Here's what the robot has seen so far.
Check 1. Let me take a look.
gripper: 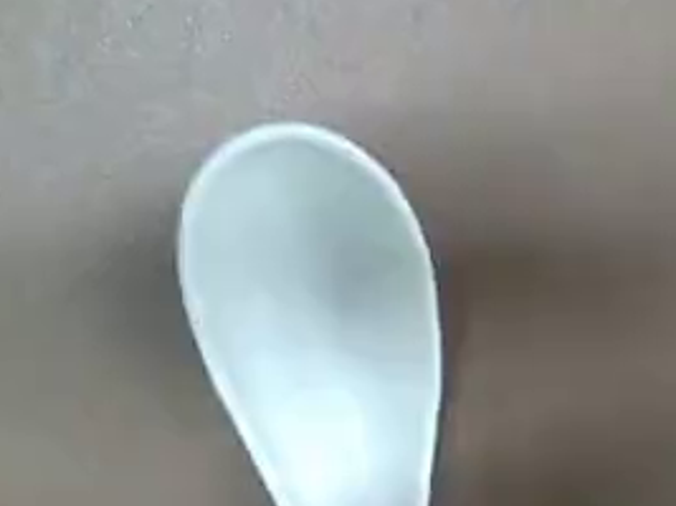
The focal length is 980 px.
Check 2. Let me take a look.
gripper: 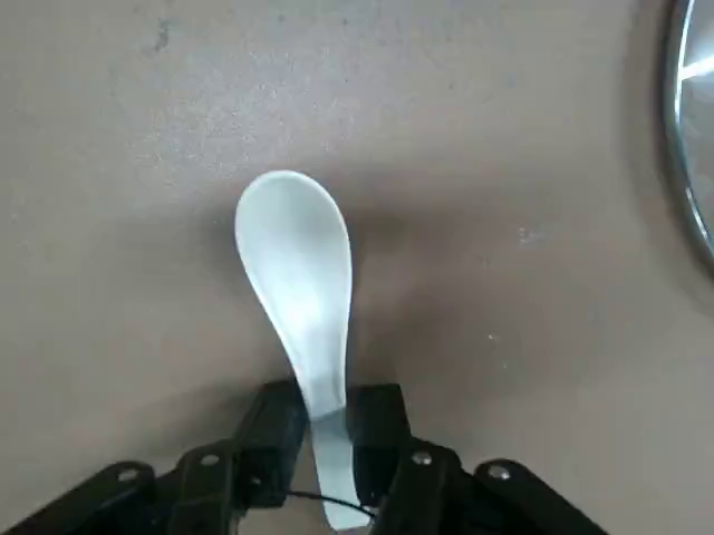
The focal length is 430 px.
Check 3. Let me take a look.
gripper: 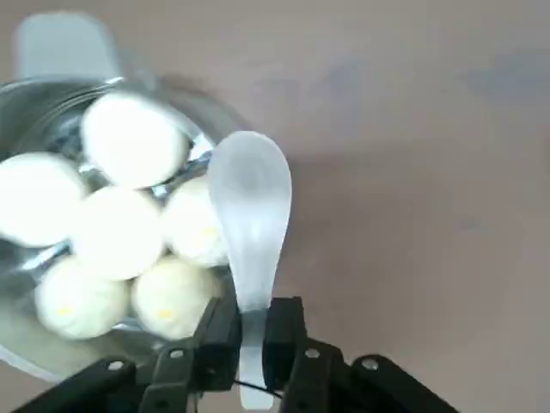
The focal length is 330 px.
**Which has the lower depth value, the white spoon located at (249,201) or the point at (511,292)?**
the white spoon located at (249,201)

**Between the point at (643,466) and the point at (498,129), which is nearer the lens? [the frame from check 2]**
the point at (498,129)

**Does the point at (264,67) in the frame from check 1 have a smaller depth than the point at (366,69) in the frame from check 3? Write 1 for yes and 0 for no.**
1

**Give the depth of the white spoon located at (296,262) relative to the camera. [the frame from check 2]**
approx. 14.1 centimetres

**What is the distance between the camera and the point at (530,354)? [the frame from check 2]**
approx. 16.7 centimetres

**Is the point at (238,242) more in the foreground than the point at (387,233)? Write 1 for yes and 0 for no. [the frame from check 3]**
1

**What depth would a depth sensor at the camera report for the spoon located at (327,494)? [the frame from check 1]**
approx. 14.9 centimetres

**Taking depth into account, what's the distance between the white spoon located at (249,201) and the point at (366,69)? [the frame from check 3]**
approx. 32.5 centimetres

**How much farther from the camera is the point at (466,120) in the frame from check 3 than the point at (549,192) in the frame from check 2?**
25.6 centimetres

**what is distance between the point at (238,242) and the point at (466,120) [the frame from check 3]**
approx. 38.9 centimetres

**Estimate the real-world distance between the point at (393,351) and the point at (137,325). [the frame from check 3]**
approx. 37.1 centimetres

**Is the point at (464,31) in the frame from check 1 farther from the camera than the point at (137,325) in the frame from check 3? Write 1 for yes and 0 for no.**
0

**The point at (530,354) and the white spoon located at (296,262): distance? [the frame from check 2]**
approx. 9.7 centimetres

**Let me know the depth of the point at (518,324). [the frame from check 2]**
approx. 16.3 centimetres

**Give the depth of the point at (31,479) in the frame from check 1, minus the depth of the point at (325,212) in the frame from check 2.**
2.1 centimetres

